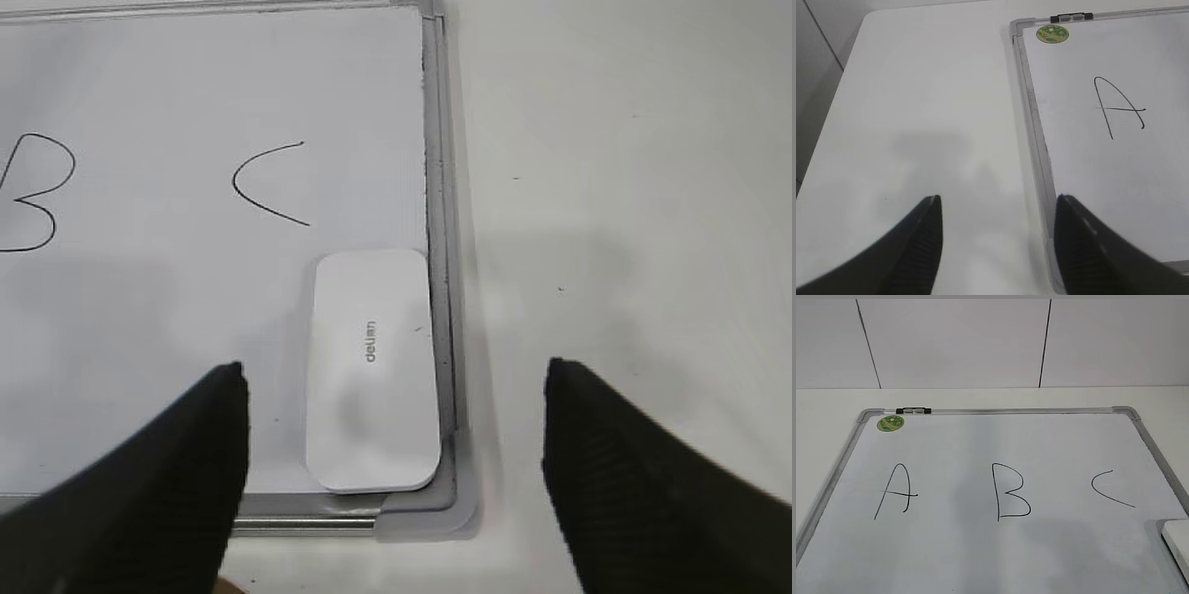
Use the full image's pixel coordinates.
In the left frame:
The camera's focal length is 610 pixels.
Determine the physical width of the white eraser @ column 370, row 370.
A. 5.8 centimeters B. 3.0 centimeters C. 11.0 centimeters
A
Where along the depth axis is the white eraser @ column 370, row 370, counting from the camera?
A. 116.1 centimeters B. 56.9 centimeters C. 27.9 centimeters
C
